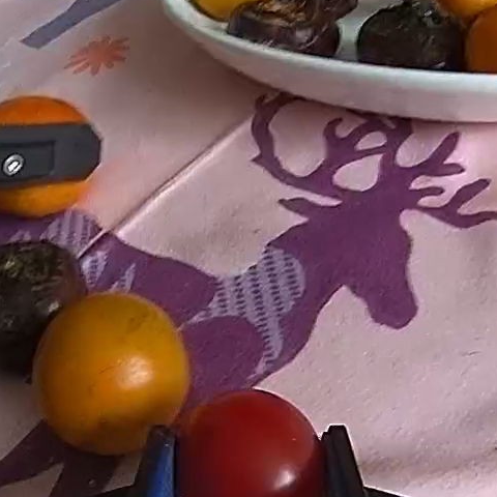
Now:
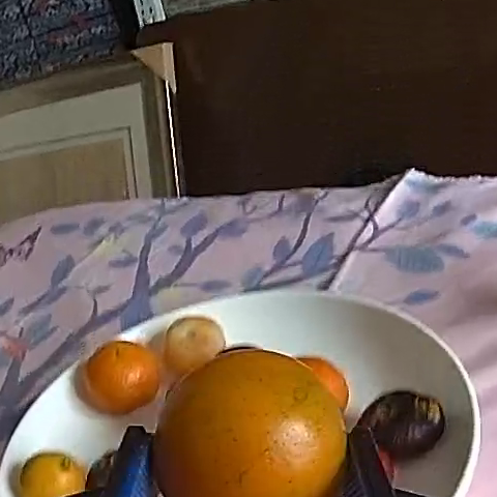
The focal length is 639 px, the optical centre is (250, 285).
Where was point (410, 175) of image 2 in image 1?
out of view
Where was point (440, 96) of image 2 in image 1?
out of view
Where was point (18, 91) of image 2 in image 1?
out of view
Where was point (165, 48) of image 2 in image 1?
out of view
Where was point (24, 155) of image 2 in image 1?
out of view
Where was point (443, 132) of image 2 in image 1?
out of view
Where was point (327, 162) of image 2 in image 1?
out of view
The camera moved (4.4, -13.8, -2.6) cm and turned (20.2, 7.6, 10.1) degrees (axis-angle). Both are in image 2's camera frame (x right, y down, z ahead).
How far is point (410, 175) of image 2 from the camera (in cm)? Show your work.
Match in image 1: out of view, so can't triangulate
Depth by eye: about 61.1 cm
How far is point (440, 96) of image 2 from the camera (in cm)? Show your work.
Match in image 1: out of view, so can't triangulate
Depth by eye: about 106.4 cm
